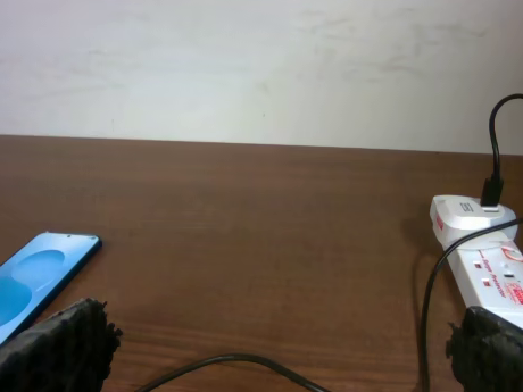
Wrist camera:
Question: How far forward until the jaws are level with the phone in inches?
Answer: About 6.5 in

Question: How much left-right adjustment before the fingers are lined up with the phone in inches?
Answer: 9.4 in to the left

